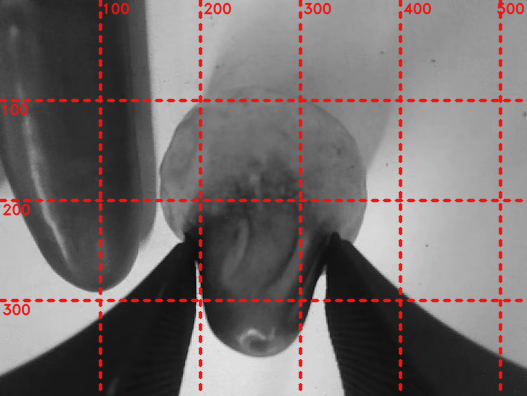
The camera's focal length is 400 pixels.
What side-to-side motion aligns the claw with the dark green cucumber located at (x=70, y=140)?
Left by 66 mm.
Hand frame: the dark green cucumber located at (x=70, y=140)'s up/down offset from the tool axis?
Up by 28 mm.
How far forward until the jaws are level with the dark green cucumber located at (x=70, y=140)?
39 mm.
